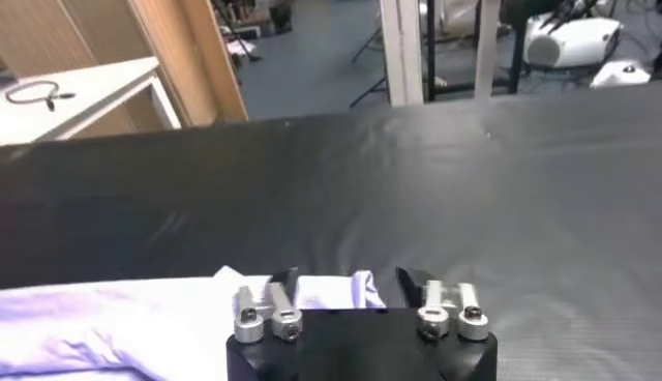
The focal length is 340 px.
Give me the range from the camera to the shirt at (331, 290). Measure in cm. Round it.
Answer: 27
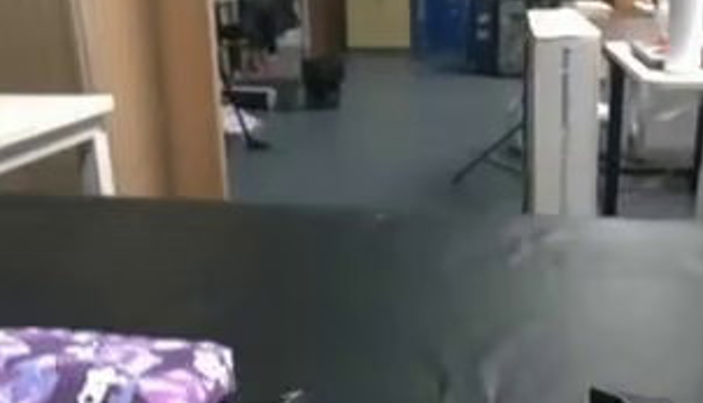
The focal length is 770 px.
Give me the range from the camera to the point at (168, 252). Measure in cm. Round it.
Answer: 65
